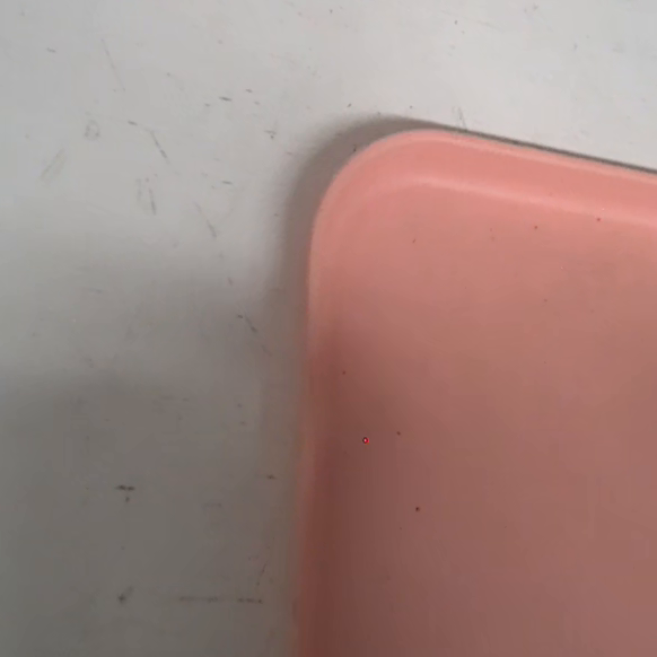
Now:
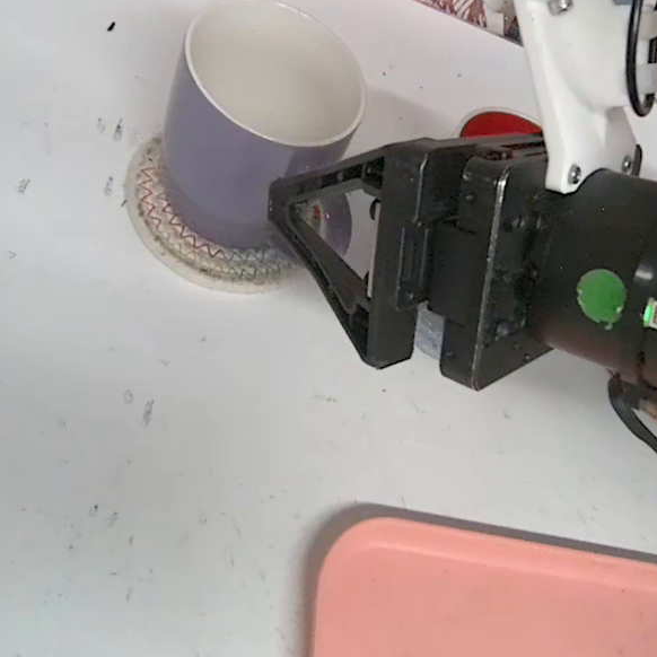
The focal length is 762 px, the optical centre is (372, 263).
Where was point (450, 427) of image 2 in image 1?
[537, 6]
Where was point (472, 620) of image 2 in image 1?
[581, 303]
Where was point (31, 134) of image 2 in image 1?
out of view
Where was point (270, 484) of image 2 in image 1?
[221, 78]
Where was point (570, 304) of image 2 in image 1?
moved
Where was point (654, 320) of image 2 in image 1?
moved
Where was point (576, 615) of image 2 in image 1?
out of view
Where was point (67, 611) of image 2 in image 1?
out of view
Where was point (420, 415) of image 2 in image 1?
out of view
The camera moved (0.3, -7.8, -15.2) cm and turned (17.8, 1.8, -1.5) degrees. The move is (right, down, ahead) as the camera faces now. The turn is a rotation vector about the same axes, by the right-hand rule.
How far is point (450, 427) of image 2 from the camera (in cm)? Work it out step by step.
In image 1: (537, 6)
Lens distortion: small, but non-square pixels can throw off triangulation
Depth ~ 39.8 cm
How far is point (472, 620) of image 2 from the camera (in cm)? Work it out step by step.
In image 1: (581, 303)
Lens distortion: small, but non-square pixels can throw off triangulation
Depth ~ 34.3 cm
